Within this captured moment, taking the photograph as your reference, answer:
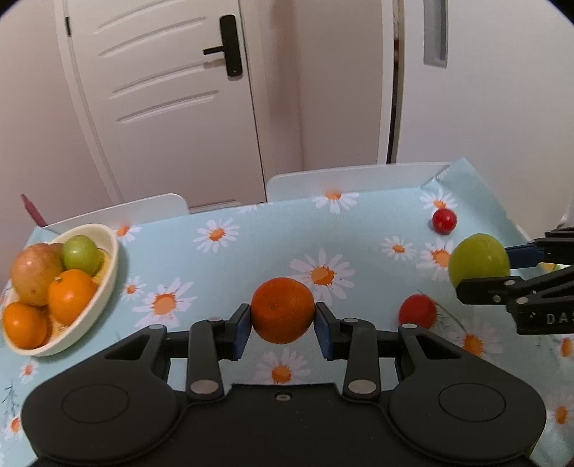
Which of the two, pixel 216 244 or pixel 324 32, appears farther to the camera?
pixel 324 32

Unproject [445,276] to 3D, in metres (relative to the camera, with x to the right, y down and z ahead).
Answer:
(0.162, 0.028, 0.233)

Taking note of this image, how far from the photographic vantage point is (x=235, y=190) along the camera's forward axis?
1.31 metres

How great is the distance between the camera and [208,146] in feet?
3.69

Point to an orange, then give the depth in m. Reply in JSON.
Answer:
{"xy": [282, 309], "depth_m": 0.127}

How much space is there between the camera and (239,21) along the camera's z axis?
2.478 ft

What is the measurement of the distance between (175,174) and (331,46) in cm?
97.1

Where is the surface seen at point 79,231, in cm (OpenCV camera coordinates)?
(-28.6, -2.4, 29.5)

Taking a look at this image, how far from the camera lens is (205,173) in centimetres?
121.9

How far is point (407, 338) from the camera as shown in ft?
0.28

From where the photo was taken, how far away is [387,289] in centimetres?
23.1

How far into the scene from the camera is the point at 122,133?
1.00 meters

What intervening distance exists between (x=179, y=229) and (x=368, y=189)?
0.25 m

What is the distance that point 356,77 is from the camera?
387mm

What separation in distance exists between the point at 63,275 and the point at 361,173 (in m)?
0.36

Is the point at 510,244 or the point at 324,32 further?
the point at 324,32

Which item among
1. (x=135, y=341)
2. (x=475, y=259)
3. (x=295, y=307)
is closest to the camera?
(x=135, y=341)

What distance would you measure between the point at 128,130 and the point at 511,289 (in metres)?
1.35

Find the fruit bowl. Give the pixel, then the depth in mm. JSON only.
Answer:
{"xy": [104, 287], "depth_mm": 213}
